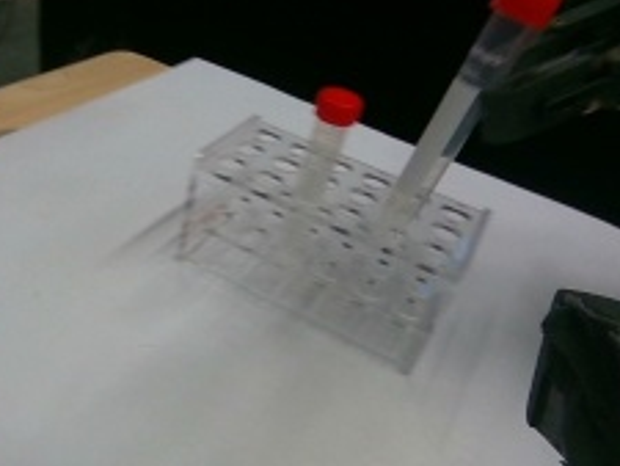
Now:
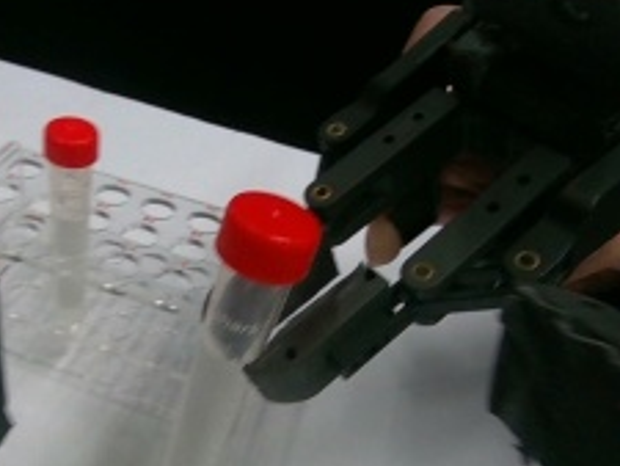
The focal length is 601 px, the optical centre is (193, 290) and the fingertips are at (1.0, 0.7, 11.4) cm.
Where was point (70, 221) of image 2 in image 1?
[316, 172]
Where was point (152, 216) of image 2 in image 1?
[372, 186]
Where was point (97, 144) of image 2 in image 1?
[358, 110]
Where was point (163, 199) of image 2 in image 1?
[380, 177]
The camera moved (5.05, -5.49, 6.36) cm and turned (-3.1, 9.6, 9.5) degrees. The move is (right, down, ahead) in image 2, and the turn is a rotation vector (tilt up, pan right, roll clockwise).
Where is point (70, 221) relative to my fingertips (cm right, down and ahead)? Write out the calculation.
Same point in image 1: (316, 172)
Lens distortion: small
Corrected for the turn = (316, 172) rotated by (3.1, -9.6, -9.5) degrees = (191, 130)
Parallax in x = 191 - 70 = 121 px
Pixels from centre = 191 - 193 = -2 px
Depth = (focal length * move right - pixels from centre * move ahead) / parallax = (601 * 5.05 - (-2) * 6.36) / 121 = (3035.05 - (-12.72)) / 121 = 3047.77 / 121 = 25.2 cm
Right of the camera = (x - centre x) * depth / focal length = (70 - 193) * 25.2 / 601 = -5.2 cm
Down from the camera = (y - centre y) * depth / focal length = (221 - 290) * 25.2 / 601 = -2.9 cm
Offset = (right, down, depth) - fingertips = (-5.2, -2.9, 25.2) - (1.0, 0.7, 11.4) = (-6.2, -3.6, 13.8) cm
Between the fingers? no
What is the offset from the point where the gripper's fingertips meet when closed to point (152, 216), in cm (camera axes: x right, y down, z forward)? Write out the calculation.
Same point in image 1: (372, 186)
Lens distortion: small
Corrected for the turn = (372, 186) rotated by (3.1, -9.6, -9.5) degrees = (247, 137)
Parallax in x = 247 - 152 = 95 px
Pixels from centre = 247 - 193 = 54 px
Depth = (focal length * move right - pixels from centre * move ahead) / parallax = (601 * 5.05 - 54 * 6.36) / 95 = (3035.05 - 343.44) / 95 = 2691.61 / 95 = 28.3 cm
Right of the camera = (x - centre x) * depth / focal length = (152 - 193) * 28.3 / 601 = -1.9 cm
Down from the camera = (y - centre y) * depth / focal length = (216 - 290) * 28.3 / 601 = -3.5 cm
Offset = (right, down, depth) - fingertips = (-1.9, -3.5, 28.3) - (1.0, 0.7, 11.4) = (-2.9, -4.2, 16.9) cm
Between the fingers? no
